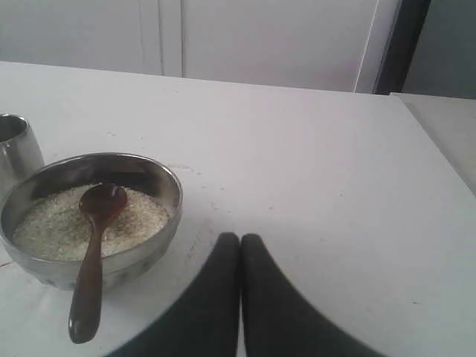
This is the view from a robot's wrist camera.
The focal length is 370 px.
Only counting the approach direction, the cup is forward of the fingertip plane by 10 inches.
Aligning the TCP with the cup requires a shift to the left.
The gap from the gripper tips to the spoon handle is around 5 inches.
